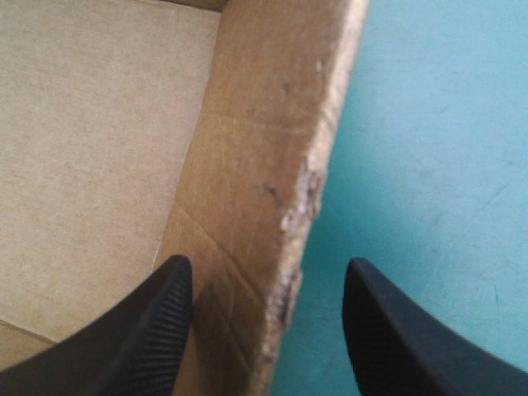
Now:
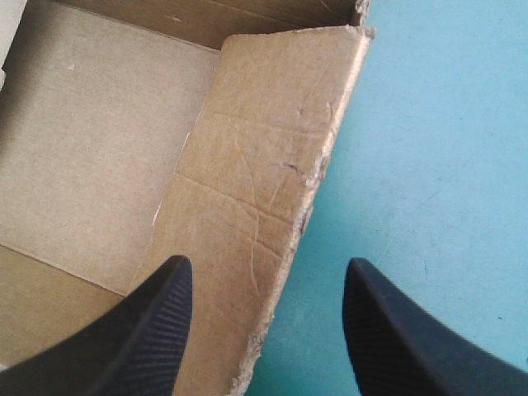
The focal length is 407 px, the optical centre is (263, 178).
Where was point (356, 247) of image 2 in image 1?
[391, 272]
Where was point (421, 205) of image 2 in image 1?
[484, 204]
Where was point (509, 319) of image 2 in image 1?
out of view
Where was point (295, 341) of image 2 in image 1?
out of view
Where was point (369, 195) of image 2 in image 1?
[403, 195]
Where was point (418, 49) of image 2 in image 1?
out of view
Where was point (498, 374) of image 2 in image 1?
on the gripper
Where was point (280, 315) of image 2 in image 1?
[287, 372]
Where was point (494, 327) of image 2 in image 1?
out of view
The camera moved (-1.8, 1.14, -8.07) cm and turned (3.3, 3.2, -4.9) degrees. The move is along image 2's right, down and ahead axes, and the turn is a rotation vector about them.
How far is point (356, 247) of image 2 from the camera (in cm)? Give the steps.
Match in image 1: (391, 272)
Lens distortion: small
Without the rotation = (391, 272) rotated by (-3.3, -3.2, 4.9) degrees = (359, 305)
Shift in y = 305 - 247 = 58 px
Pixels from centre = 305 - 178 = 127 px
Depth = (focal length * move down - pixels from centre * move ahead) / shift = (407 * 1.14 - 127 * (-8.07)) / 58 = (463.98 - (-1024.89)) / 58 = 1488.87 / 58 = 25.7 cm
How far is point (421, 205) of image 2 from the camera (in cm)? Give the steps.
Match in image 1: (484, 204)
Lens distortion: small
Without the rotation = (484, 204) rotated by (-3.3, -3.2, 4.9) degrees = (453, 244)
Shift in y = 244 - 205 = 39 px
Pixels from centre = 244 - 178 = 66 px
Depth = (focal length * move down - pixels from centre * move ahead) / shift = (407 * 1.14 - 66 * (-8.07)) / 39 = (463.98 - (-532.62)) / 39 = 996.6 / 39 = 25.6 cm
